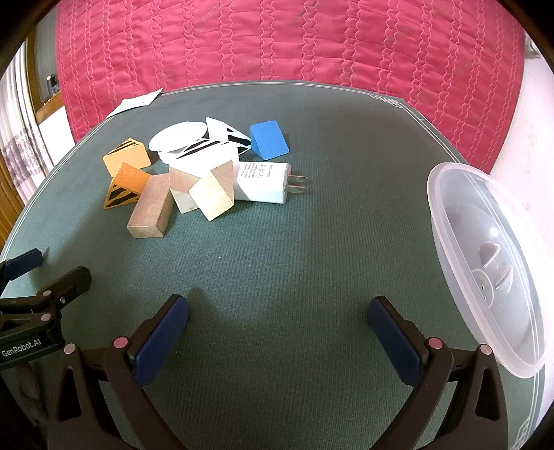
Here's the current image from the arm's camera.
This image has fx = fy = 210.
what is distance of the point at (218,361) to the camera
A: 18.1 centimetres B: 4.9 centimetres C: 2.6 centimetres D: 9.5 centimetres
D

what is distance of the point at (174,253) to the camera
A: 13.4 centimetres B: 6.4 centimetres
A

what is distance of the point at (271,316) to the camera
A: 11.2 centimetres B: 43.6 centimetres C: 22.0 centimetres
A

what is distance of the point at (305,72) to the camera
A: 40.9 centimetres B: 12.5 centimetres C: 22.6 centimetres D: 74.0 centimetres
A

